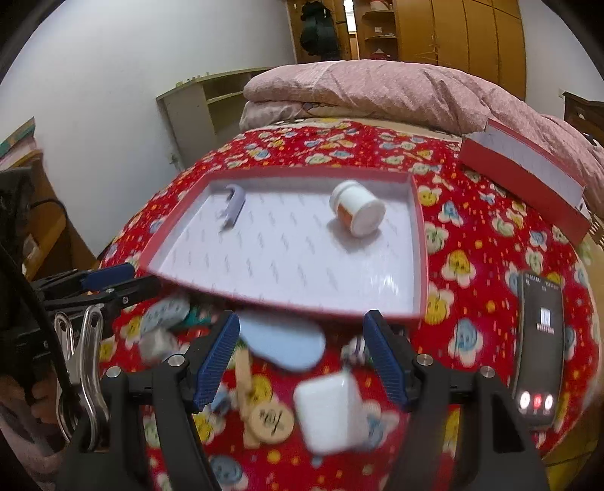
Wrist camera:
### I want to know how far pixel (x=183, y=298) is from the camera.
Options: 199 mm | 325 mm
199 mm

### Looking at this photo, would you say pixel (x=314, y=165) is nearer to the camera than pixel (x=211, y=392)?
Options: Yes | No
No

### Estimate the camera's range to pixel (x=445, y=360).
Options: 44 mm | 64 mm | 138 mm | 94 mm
138 mm

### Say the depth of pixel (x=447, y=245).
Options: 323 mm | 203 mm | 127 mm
203 mm

